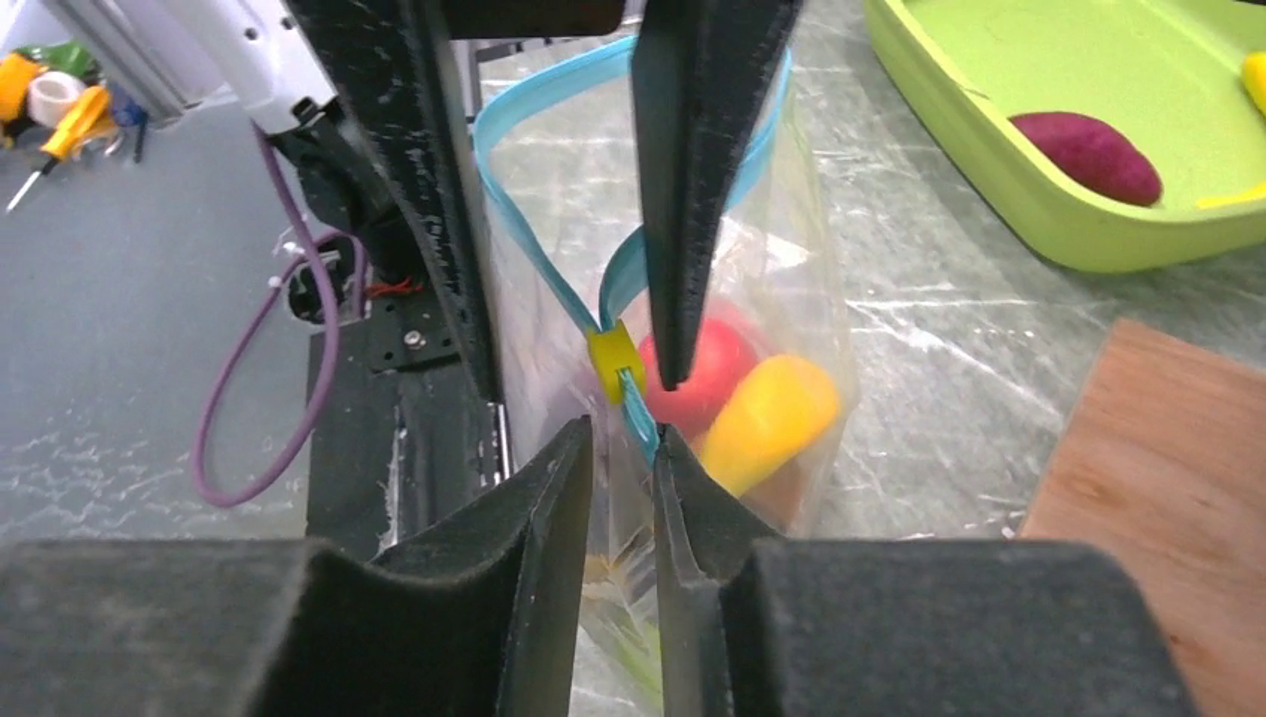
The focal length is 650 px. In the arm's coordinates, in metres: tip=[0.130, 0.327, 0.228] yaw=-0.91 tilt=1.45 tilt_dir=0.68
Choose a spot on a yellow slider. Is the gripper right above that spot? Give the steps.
Yellow slider: at (608, 363)
Where the gripper would land: (687, 623)
Error right in the picture ≈ -0.002 m
Error up in the picture ≈ 0.018 m
Picture right, in the arm's axes = (cos(yaw), sin(yaw)) = (cos(-0.91), sin(-0.91)) = (0.614, -0.790)
Picture up, in the arm's axes = (-sin(yaw), cos(yaw)) = (0.790, 0.614)
Move = error right × picture right + error up × picture up = -0.002 × (0.614, -0.790) + 0.018 × (0.790, 0.614) = (0.013, 0.013) m
Goal = tip + move = (0.130, 0.327) + (0.013, 0.013) = (0.143, 0.340) m
Length of the move = √(0.013² + 0.013²) = 0.018 m
Lined up (within 0.02 m)? 0.018 < 0.02, so yes
